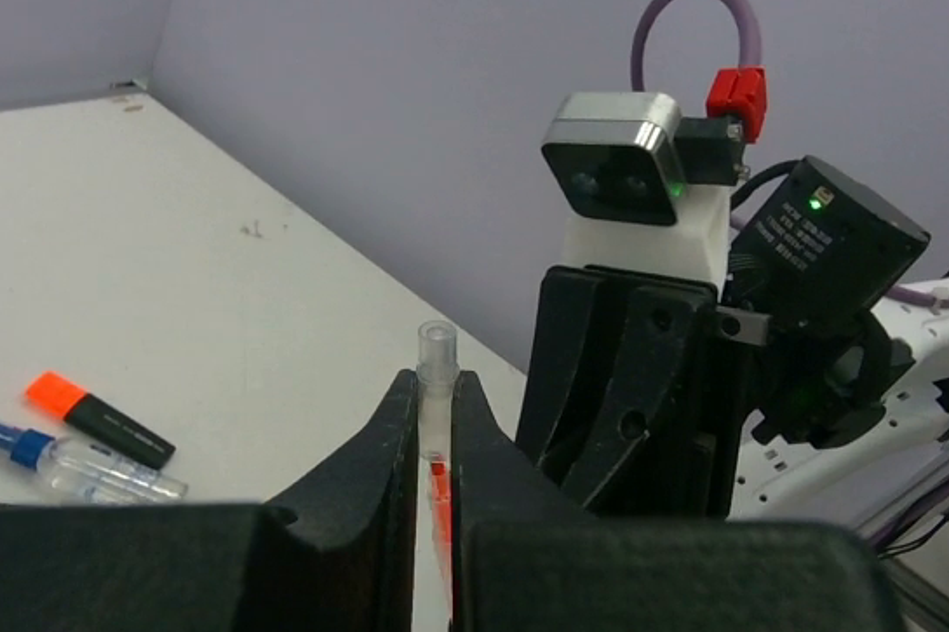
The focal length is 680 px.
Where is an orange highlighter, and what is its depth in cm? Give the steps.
Location: (98, 422)
Edges: (30, 384), (171, 456)
Size in the image = √((171 - 30)² + (456 - 384)²) = 158 px
Actual size ≈ 10.7 cm
Distance = focal length × actual size / size in the image = 680 × 10.7 / 158 = 46.1 cm
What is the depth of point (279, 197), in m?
0.824
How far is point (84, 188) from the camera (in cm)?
65.9
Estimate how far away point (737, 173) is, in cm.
21.2
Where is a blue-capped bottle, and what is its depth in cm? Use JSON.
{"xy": [77, 467], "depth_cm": 42.5}
